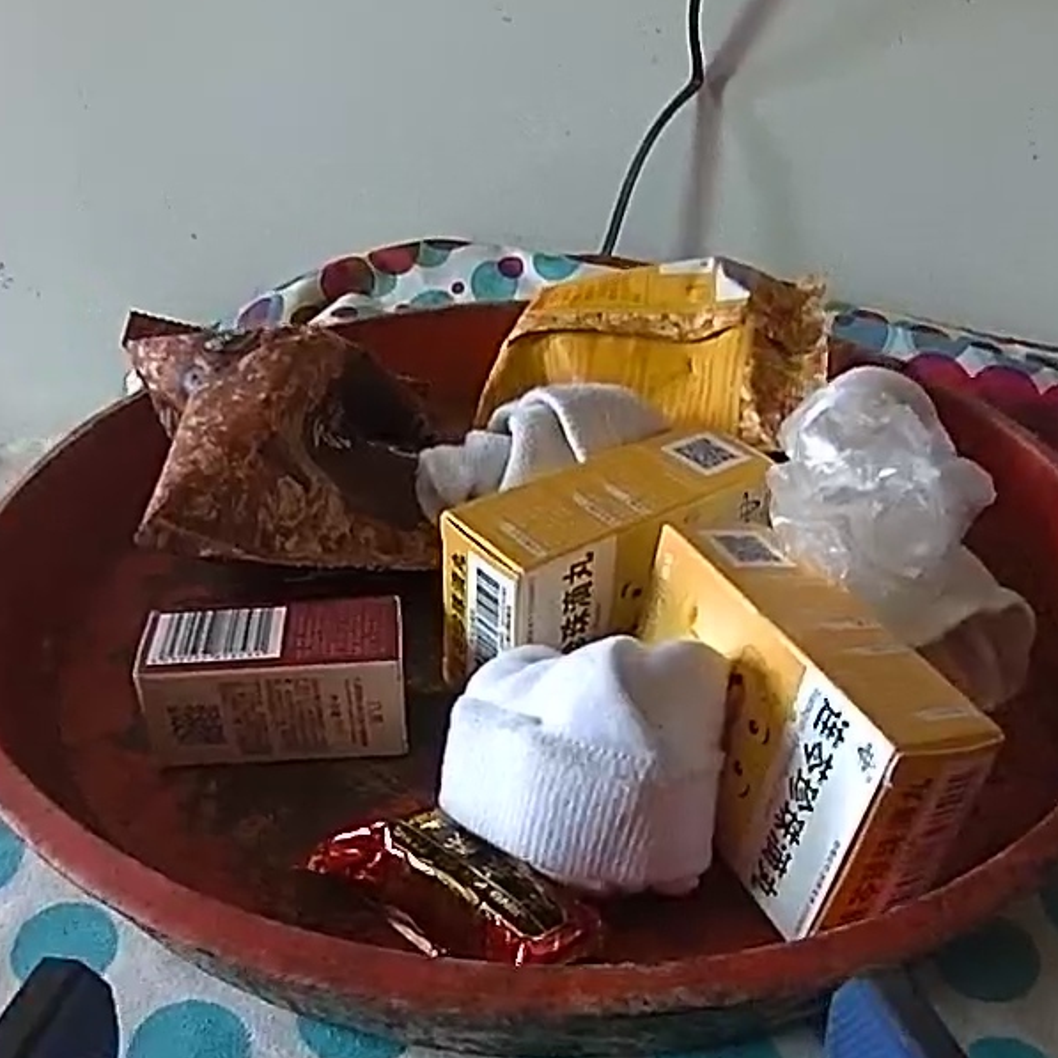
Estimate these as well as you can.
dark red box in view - Yes.
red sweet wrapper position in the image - <454, 892>
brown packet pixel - <295, 456>
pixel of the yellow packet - <631, 350>
